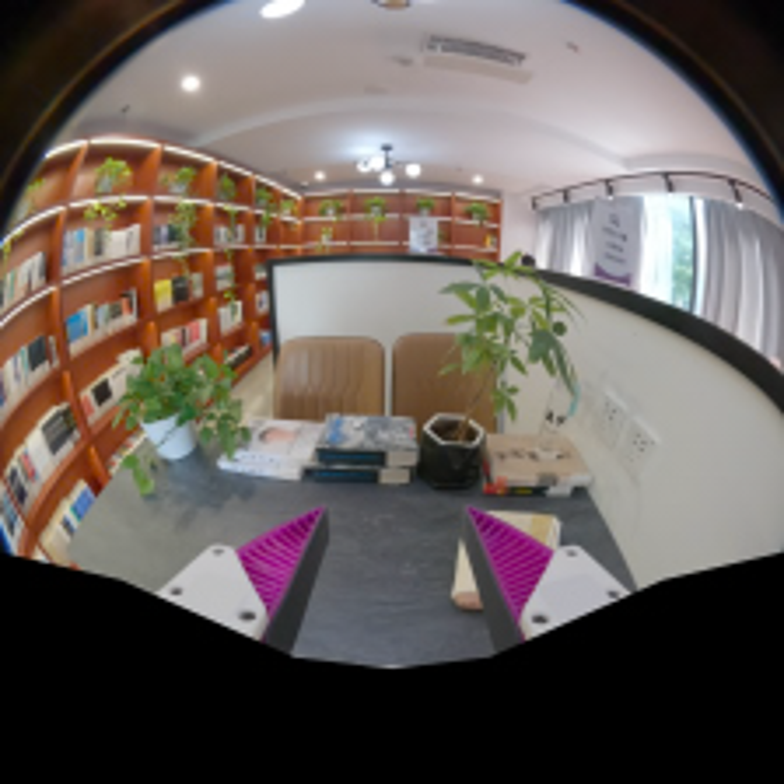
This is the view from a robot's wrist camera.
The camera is 46 centimeters above the work surface.
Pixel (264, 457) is 4 centimeters above the work surface.
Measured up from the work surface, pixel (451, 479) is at 3 centimeters.
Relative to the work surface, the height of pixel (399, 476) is 2 centimeters.
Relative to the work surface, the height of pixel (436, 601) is 0 centimeters.
